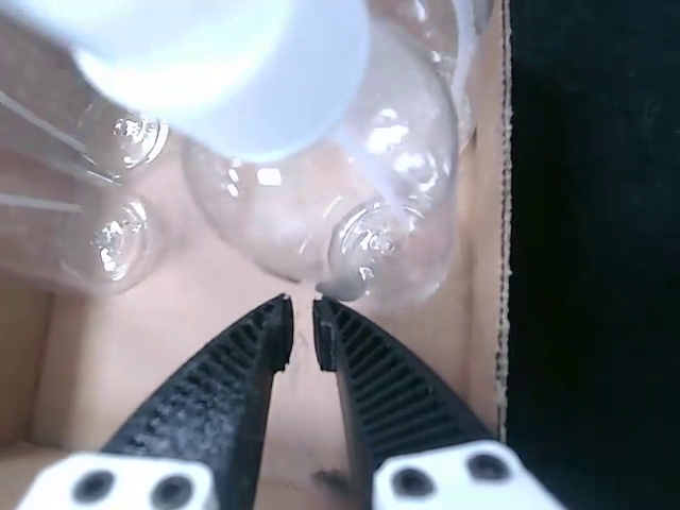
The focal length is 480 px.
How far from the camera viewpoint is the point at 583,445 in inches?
5.17

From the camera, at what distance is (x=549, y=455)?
0.436 feet

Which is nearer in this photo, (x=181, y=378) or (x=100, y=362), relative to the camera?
(x=181, y=378)

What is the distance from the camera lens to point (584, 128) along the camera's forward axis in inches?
5.68

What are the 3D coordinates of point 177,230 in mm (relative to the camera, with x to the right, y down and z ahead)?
(-56, -7, 172)

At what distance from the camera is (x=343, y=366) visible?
0.348 feet

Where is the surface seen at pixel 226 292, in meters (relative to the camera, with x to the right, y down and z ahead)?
(-0.036, 0.014, 0.164)

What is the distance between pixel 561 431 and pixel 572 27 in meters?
0.121

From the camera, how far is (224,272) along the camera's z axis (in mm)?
166

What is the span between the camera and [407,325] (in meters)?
0.149

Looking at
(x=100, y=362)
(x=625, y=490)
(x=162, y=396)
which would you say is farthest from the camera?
(x=100, y=362)

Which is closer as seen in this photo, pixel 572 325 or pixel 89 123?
pixel 572 325

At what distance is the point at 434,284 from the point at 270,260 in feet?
0.174

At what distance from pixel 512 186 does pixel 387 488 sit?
102 mm

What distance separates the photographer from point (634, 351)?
132 mm

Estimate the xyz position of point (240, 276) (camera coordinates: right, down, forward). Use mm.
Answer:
(-32, 9, 164)

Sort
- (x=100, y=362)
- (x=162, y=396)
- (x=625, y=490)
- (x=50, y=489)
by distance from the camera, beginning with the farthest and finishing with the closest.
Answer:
(x=100, y=362) → (x=625, y=490) → (x=162, y=396) → (x=50, y=489)

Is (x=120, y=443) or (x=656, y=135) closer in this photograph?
(x=120, y=443)

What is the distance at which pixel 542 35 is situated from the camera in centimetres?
15.2

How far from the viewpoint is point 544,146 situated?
5.76 inches

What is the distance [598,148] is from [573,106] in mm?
15

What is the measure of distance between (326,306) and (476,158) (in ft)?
0.209

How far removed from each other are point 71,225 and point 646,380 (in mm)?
192
